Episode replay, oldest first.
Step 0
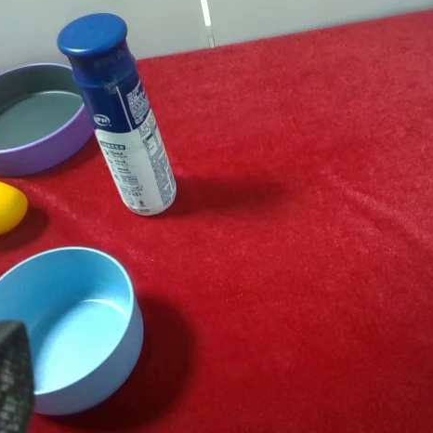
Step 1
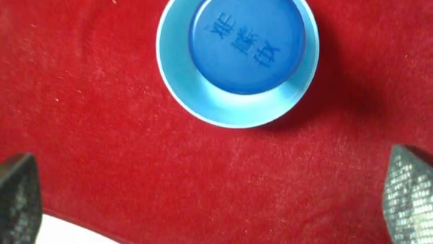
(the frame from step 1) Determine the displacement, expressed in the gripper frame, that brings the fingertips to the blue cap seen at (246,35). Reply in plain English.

1.8 cm right, 1.5 cm up and 8.0 cm forward to get there.

